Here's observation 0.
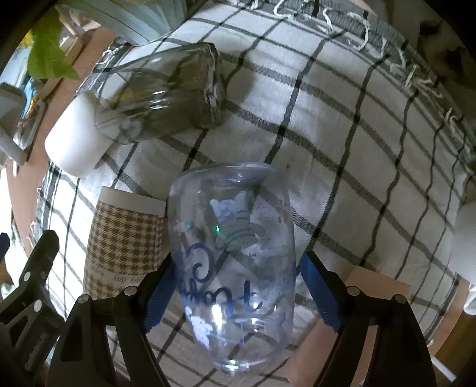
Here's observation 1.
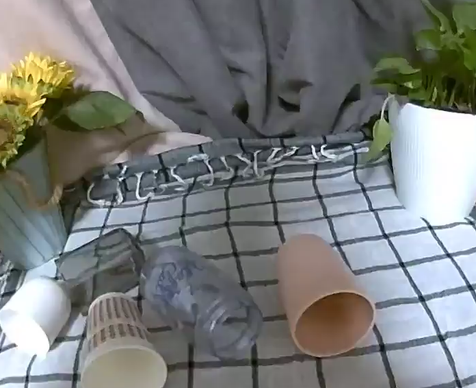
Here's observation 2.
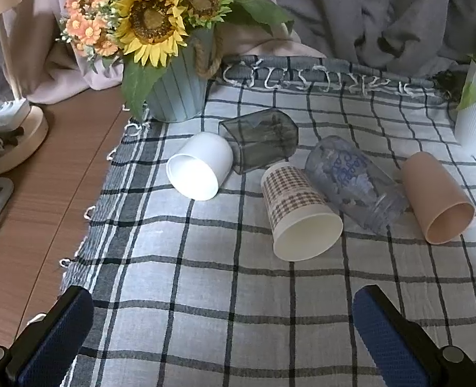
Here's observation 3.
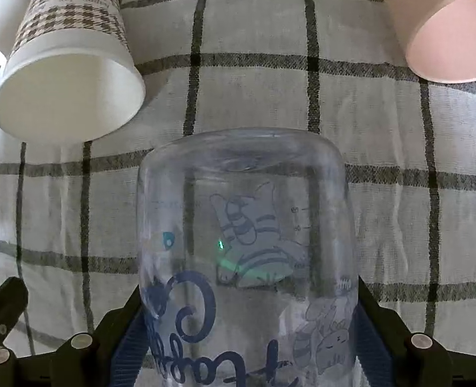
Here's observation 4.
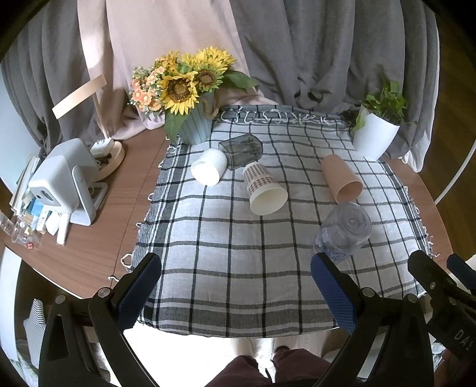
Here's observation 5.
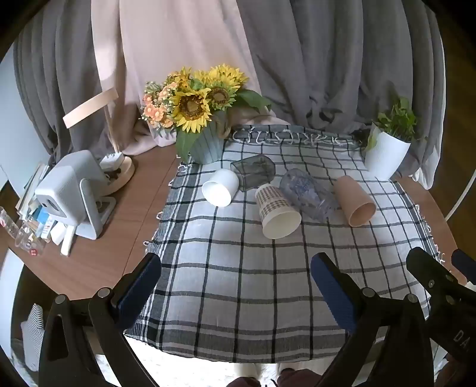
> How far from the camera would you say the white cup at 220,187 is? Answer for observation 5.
36.7 centimeters
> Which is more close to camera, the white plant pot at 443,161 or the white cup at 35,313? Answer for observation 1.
The white cup
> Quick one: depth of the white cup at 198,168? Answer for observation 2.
35.5 centimeters
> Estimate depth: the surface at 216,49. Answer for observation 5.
38.8 centimeters
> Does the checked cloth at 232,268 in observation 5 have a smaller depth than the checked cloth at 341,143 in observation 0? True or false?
False
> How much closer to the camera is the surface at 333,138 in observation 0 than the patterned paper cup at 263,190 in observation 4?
18.0 centimeters
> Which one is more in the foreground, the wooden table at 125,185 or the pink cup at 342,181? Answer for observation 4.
The pink cup
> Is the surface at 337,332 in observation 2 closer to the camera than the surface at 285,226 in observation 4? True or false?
True
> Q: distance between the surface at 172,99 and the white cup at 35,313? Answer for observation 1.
40.3 centimeters
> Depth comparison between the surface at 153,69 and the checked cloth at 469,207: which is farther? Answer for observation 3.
The surface at 153,69
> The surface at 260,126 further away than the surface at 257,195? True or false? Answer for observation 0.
True
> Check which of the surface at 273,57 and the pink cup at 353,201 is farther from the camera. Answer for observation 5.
The surface at 273,57
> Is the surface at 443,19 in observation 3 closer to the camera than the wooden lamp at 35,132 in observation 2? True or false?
True
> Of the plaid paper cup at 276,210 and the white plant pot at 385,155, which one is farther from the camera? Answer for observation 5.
The white plant pot
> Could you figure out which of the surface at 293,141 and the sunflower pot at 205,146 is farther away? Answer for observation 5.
The surface at 293,141
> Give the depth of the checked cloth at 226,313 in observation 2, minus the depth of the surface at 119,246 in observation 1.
-16.4 centimeters
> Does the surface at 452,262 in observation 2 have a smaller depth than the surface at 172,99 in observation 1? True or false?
True
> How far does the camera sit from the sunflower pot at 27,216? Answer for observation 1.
50.3 centimeters
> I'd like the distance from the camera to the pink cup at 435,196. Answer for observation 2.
31.5 centimeters
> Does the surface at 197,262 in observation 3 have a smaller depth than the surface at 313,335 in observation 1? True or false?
True
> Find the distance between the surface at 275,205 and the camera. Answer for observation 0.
8.1 centimeters
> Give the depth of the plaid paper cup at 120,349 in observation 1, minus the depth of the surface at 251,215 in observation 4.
-5.0 centimeters
